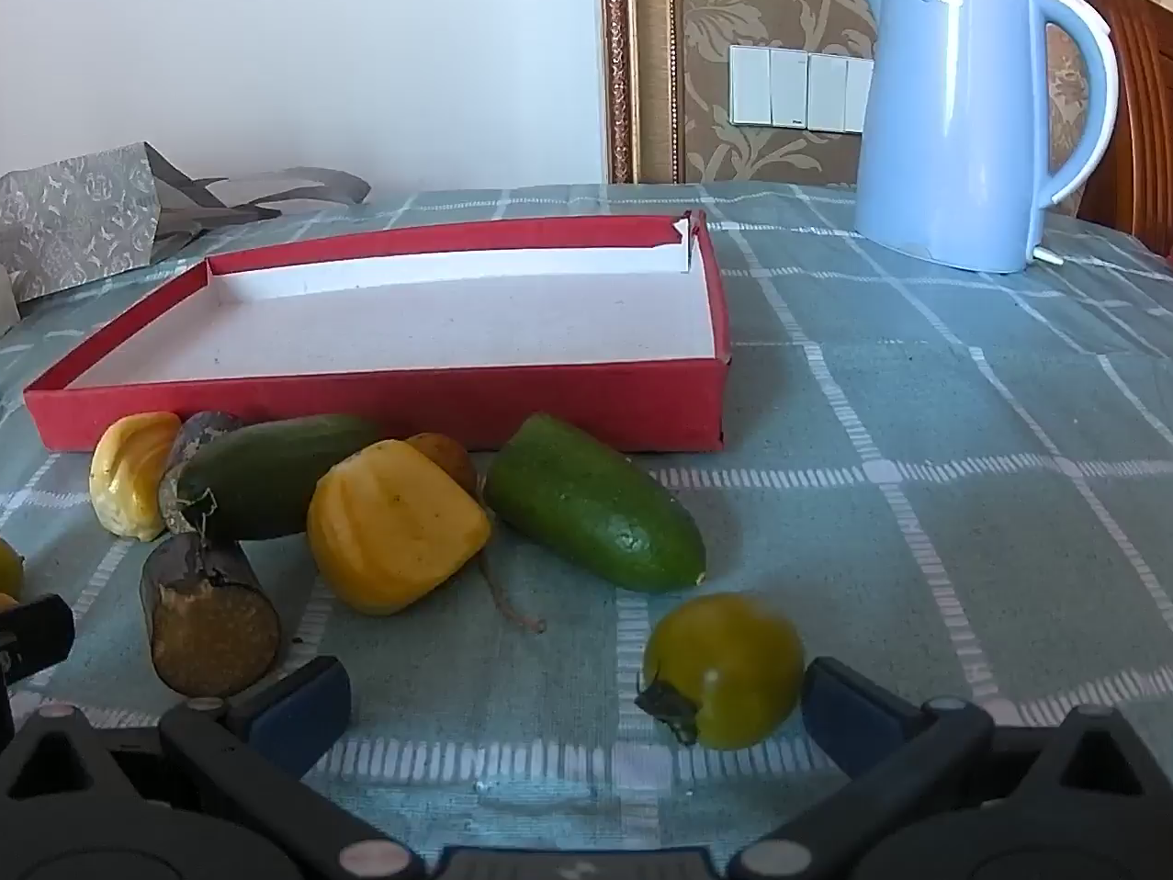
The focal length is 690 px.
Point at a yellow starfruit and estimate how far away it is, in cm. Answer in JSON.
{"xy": [394, 524], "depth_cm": 17.1}
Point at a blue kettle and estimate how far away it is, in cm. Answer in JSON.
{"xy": [964, 111], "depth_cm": 36.8}
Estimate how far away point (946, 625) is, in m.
0.168
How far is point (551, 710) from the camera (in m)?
0.156
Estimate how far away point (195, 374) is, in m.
0.312
